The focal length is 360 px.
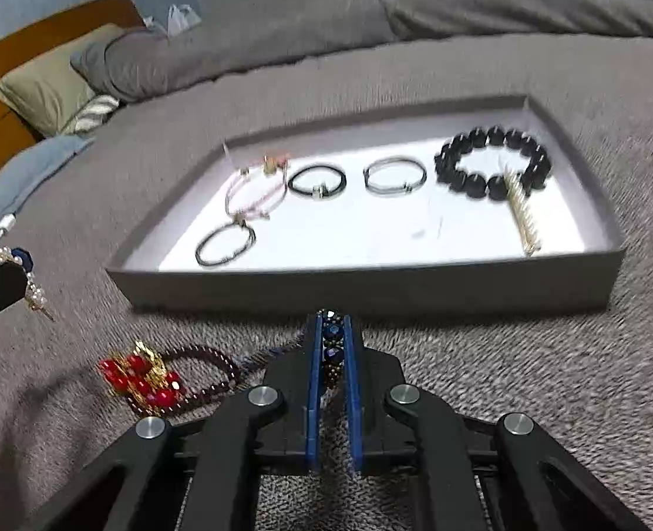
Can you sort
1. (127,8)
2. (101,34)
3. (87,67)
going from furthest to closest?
(127,8) > (101,34) > (87,67)

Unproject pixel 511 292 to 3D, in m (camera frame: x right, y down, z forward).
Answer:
(0.076, 0.012, 0.136)

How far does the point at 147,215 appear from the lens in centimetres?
25.6

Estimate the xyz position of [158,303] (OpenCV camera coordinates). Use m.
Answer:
(-0.108, 0.026, 0.215)

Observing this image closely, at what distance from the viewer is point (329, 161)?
30.8 centimetres

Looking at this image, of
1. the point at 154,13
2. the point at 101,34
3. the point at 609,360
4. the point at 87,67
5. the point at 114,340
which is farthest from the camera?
the point at 154,13

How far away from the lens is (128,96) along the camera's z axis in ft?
3.165

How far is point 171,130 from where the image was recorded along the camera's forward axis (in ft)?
1.941

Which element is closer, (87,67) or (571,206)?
(571,206)

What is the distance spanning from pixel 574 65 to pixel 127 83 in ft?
3.972

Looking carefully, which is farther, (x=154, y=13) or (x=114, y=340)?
(x=154, y=13)

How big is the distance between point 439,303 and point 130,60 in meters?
1.289

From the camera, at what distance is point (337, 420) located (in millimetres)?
138

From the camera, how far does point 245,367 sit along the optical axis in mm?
171

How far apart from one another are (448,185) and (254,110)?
390 millimetres

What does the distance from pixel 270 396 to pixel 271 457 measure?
1.6 cm

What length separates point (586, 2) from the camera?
16.37 inches

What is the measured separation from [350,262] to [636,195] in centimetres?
19.4

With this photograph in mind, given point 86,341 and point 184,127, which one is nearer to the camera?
point 86,341

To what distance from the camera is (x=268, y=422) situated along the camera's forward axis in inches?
2.91

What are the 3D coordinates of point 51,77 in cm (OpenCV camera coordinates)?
(-100.8, -65.9, 89.6)

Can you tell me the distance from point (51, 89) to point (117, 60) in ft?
0.912

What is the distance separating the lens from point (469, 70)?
16.10 inches
